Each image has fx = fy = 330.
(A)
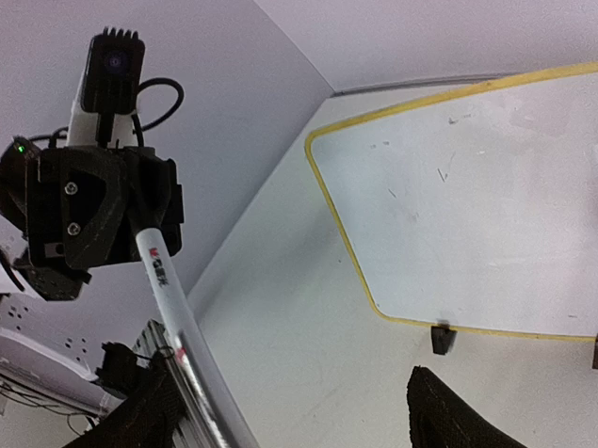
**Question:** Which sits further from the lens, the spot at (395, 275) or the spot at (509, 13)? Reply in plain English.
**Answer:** The spot at (509, 13) is farther.

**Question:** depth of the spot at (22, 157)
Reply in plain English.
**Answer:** 0.18 m from the camera.

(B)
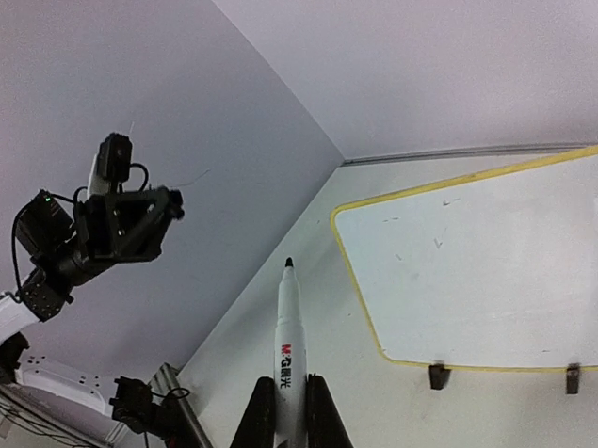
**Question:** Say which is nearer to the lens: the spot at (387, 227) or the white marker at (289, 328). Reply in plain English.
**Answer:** Closer: the white marker at (289, 328)

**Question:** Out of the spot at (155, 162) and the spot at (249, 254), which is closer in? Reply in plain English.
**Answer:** Should be the spot at (155, 162).

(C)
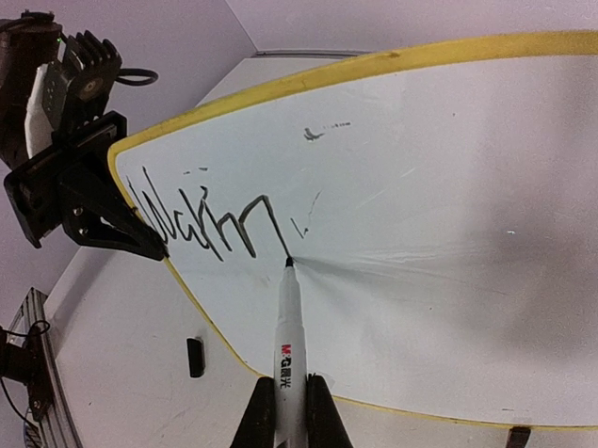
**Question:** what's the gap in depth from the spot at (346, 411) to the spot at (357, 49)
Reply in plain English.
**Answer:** 0.28 m behind.

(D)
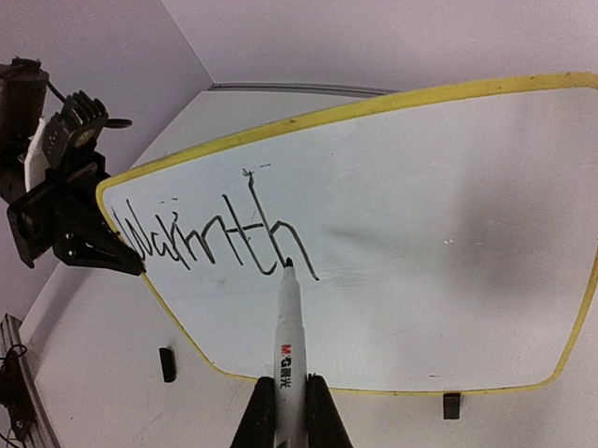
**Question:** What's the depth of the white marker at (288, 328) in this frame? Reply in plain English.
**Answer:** Around 0.10 m.

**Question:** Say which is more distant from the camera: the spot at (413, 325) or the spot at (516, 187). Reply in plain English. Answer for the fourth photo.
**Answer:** It would be the spot at (413, 325).

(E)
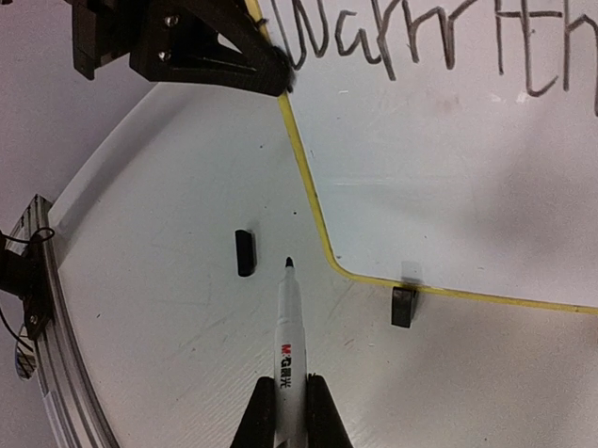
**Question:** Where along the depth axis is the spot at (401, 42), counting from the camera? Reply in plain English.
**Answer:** About 0.11 m from the camera.

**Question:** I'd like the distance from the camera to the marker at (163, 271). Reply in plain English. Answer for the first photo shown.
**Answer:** Approximately 0.10 m.

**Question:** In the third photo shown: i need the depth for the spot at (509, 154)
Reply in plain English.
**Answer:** About 0.08 m.

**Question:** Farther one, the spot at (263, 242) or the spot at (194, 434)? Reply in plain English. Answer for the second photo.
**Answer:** Probably the spot at (263, 242).

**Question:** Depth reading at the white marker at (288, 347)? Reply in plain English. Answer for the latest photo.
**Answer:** I'd say 0.09 m.

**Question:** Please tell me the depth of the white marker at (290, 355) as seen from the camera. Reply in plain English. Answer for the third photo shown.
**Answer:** Somewhere near 0.09 m.

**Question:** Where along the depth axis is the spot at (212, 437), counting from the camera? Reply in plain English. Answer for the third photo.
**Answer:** I'd estimate 0.25 m.

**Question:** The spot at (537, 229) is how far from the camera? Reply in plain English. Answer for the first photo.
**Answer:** Somewhere near 0.18 m.

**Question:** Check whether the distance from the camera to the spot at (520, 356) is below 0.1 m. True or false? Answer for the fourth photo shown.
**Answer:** False

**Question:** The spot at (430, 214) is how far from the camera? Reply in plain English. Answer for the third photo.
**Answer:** Roughly 0.10 m.

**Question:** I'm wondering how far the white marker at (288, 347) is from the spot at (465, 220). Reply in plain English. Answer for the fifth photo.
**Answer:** Close to 0.12 m.

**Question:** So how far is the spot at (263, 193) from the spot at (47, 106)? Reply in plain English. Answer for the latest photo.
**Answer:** approx 0.46 m

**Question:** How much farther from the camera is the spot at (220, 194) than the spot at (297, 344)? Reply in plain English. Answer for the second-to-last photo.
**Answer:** It's 0.07 m deeper.

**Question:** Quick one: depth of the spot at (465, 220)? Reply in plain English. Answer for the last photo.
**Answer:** The spot at (465, 220) sits about 0.16 m away.

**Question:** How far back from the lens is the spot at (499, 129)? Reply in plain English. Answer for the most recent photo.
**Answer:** The camera is 0.12 m from the spot at (499, 129).

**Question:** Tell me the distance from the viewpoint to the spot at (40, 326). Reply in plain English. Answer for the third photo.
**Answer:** 0.46 m from the camera.

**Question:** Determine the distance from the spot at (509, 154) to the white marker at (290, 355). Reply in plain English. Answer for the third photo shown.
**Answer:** Around 0.09 m, point to point.

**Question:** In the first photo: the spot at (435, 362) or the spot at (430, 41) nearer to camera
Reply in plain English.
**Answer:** Pretty sure it's the spot at (435, 362).

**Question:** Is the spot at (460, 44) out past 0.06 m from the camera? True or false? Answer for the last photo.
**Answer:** True

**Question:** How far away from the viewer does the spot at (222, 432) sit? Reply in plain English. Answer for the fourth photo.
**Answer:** About 0.27 m.

